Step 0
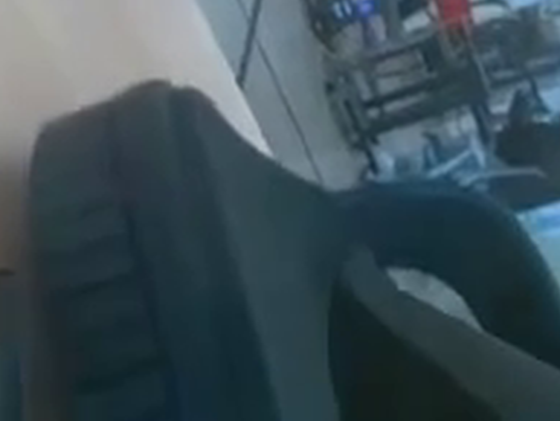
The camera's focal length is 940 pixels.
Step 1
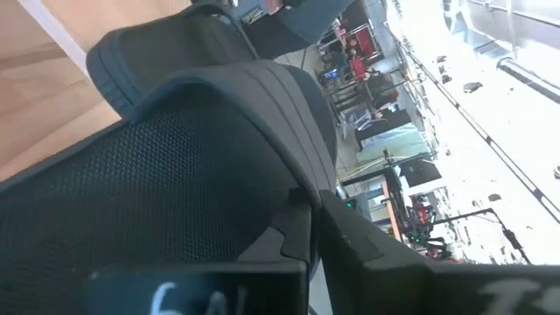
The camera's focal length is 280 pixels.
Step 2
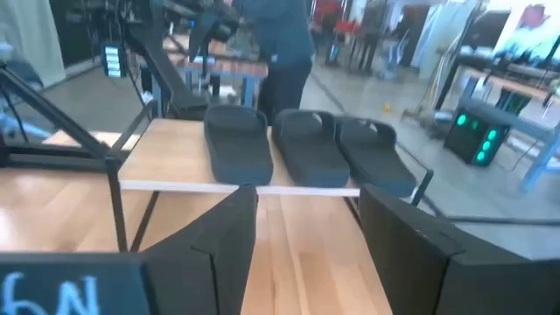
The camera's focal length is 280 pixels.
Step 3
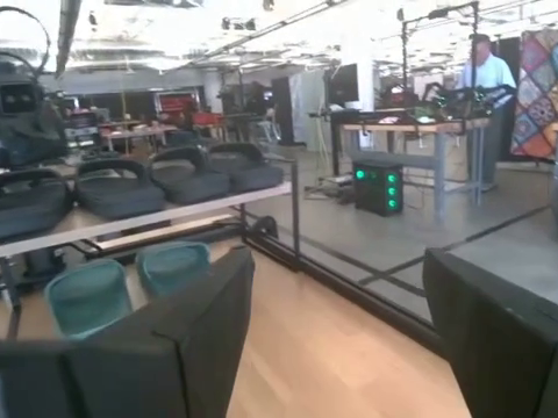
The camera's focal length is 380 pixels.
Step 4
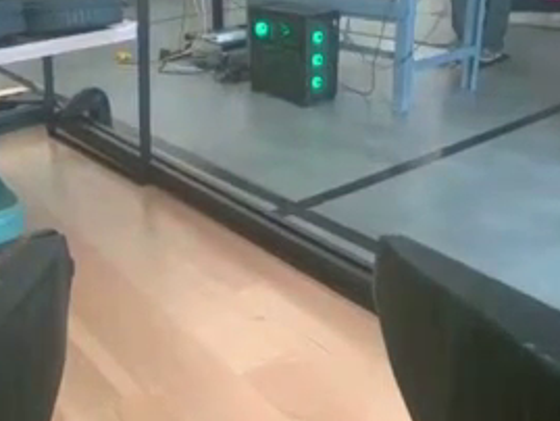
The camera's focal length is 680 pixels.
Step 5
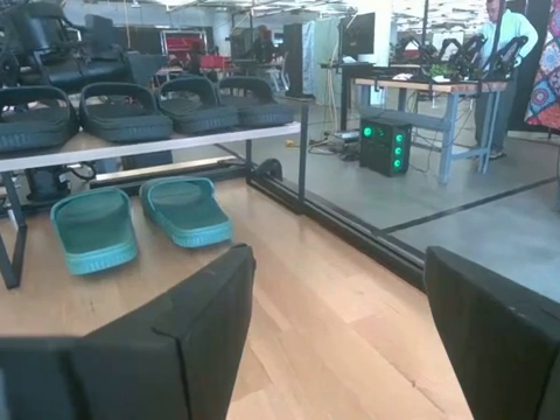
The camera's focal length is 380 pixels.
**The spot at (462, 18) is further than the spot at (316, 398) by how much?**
307.7 cm

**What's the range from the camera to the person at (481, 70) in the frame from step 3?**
330.9 cm

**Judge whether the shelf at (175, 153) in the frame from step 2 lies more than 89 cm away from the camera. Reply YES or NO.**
NO

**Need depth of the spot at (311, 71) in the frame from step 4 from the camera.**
344.5 cm

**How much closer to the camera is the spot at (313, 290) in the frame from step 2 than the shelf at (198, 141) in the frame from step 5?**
10.3 cm

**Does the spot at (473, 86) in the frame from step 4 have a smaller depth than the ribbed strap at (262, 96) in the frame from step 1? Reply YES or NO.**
NO

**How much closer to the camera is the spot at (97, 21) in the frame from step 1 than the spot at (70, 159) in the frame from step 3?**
37.2 cm

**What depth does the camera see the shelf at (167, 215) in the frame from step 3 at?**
49.8 cm

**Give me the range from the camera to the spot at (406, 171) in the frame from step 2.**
38.7 cm

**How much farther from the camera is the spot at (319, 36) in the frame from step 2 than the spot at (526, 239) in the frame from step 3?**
215.2 cm

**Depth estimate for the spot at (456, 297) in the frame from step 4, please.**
8.9 cm

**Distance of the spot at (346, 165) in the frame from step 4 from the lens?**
282.8 cm

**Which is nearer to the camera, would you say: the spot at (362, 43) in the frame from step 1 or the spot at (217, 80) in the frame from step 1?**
the spot at (217, 80) in the frame from step 1

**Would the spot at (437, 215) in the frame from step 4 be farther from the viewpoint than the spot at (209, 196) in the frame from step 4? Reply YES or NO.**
YES

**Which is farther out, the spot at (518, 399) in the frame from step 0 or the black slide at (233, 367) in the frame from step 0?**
the black slide at (233, 367) in the frame from step 0

